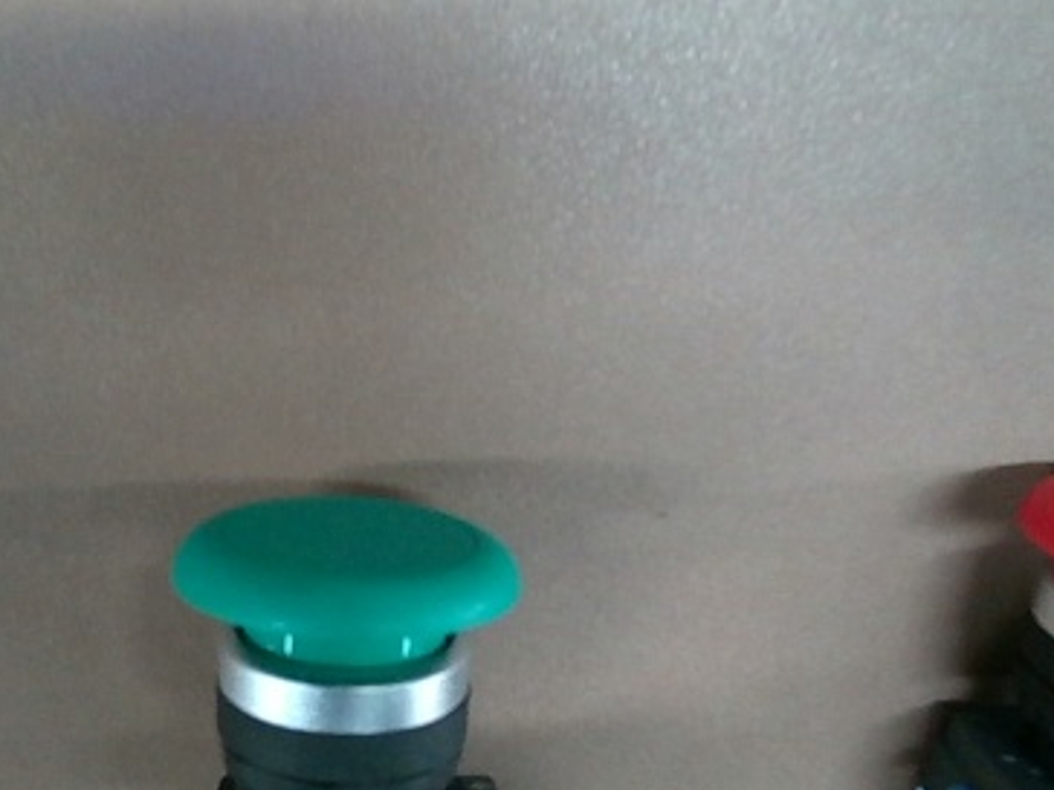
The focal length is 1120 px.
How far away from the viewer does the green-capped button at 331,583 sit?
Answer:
Approximately 11.7 centimeters.
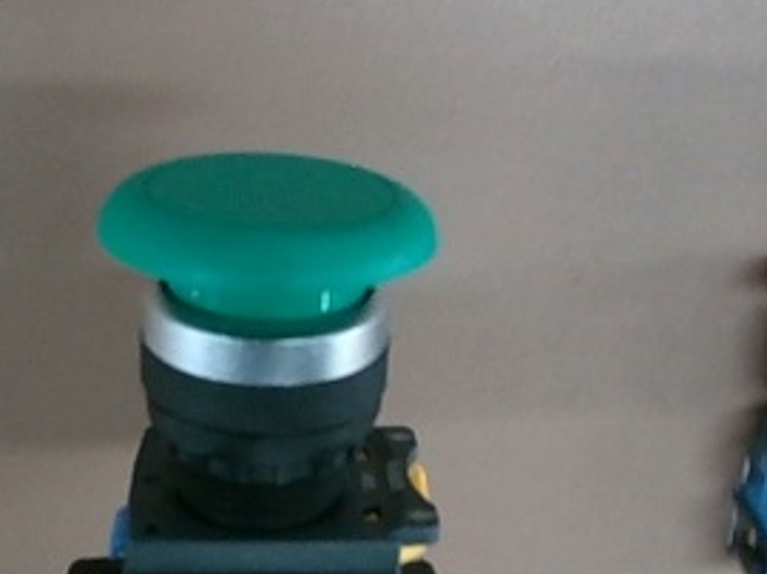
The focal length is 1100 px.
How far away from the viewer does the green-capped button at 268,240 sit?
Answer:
Approximately 11.7 centimeters.
